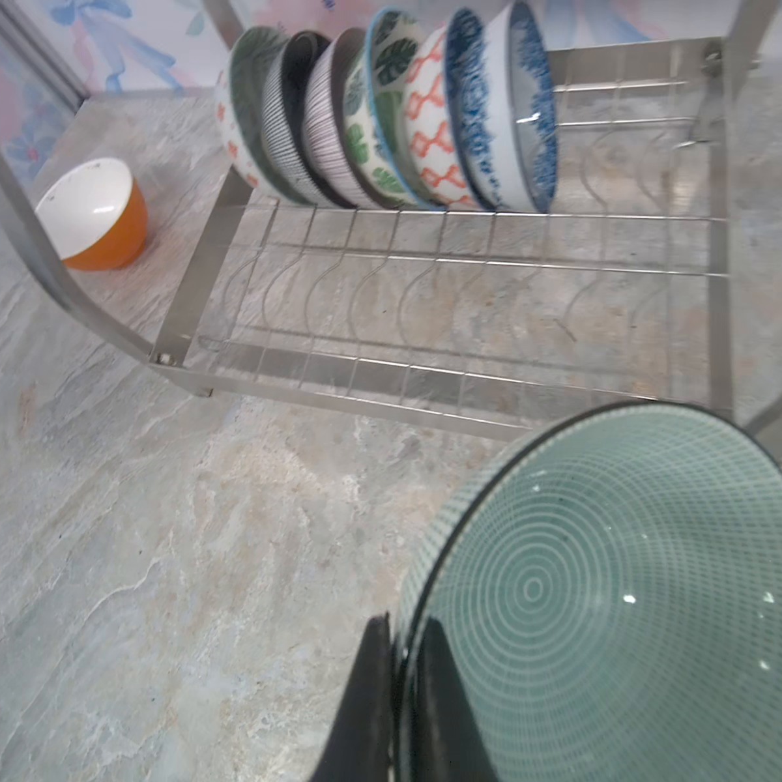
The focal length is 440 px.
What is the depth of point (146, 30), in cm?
53.8
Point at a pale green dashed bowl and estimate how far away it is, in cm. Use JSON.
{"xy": [619, 579], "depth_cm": 12.2}
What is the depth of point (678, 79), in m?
0.322
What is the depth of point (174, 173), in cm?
50.4
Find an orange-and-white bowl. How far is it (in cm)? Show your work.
Location: (94, 213)
Edges: (71, 170), (122, 266)
Size in pixels = sqrt((122 - 71)**2 + (266 - 170)**2) = 109 px
Actual size ~ 11.6 cm
Distance from the camera = focal length * actual size / size in pixels = 440 * 11.6 / 109 = 46.8 cm
